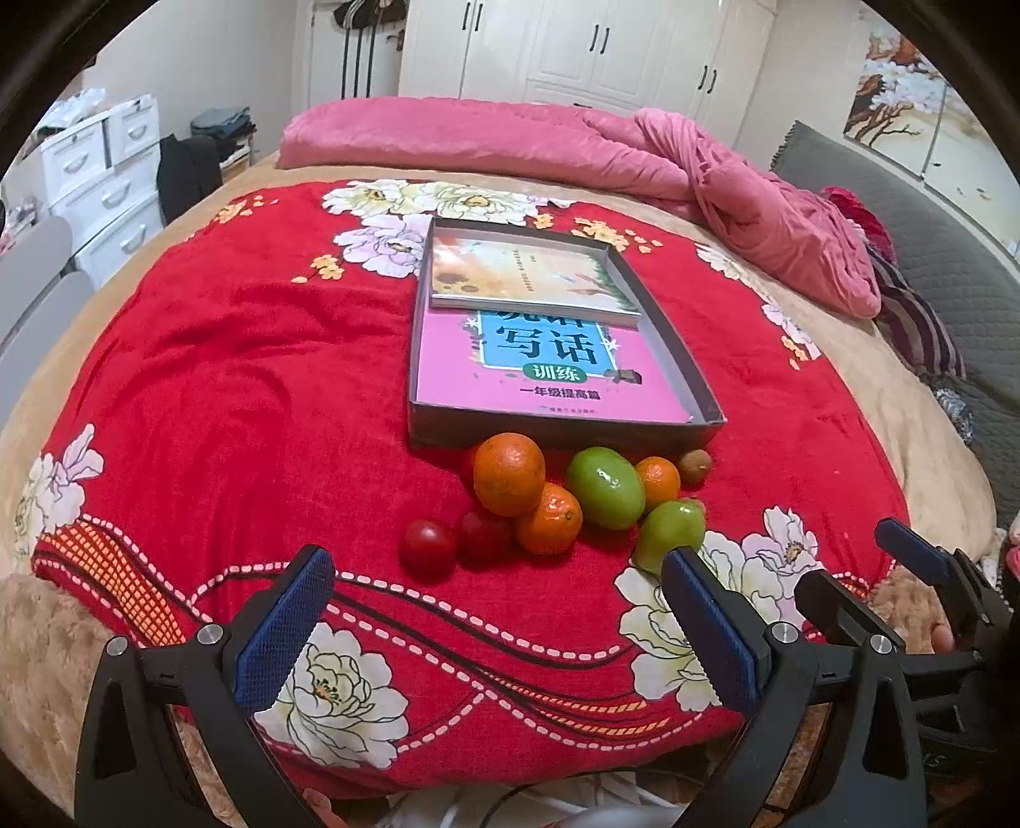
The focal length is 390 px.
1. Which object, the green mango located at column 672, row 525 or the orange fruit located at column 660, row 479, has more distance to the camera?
The orange fruit.
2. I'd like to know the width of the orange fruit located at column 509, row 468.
~35 millimeters.
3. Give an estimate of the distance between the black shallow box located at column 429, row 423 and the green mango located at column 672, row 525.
~152 millimeters.
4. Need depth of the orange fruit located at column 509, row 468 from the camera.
~187 millimeters.
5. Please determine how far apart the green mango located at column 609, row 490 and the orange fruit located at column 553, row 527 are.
~40 millimeters.
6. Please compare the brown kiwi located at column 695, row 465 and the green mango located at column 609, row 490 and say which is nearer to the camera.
The green mango.
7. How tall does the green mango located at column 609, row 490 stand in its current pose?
~26 millimeters.
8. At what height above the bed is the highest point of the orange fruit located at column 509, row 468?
~47 millimeters.
